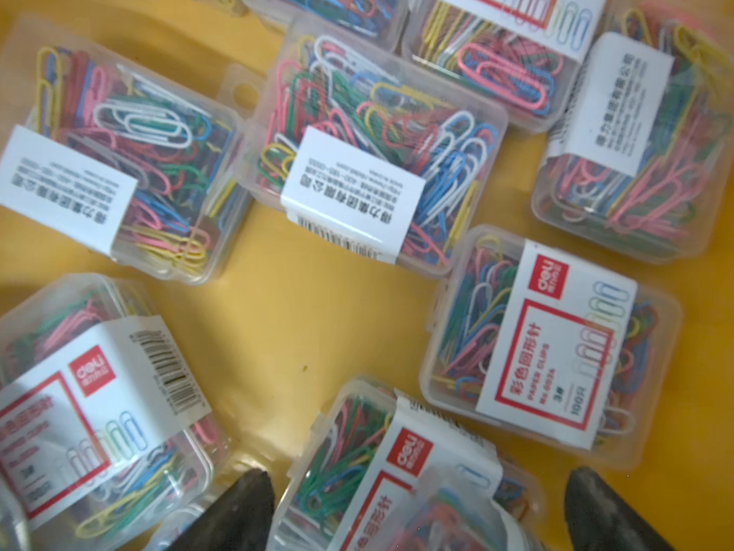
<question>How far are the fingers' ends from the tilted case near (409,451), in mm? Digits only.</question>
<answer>9</answer>
